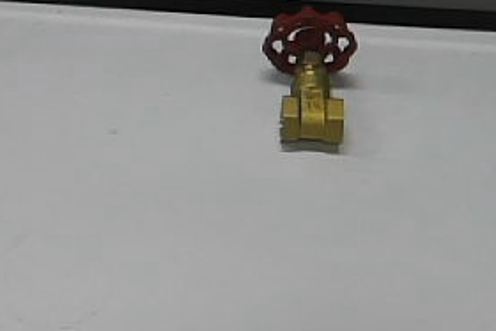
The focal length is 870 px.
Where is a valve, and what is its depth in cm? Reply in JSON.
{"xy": [310, 45], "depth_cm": 49.1}
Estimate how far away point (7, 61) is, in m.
0.501
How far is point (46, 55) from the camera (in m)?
0.507
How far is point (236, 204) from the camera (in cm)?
44.3
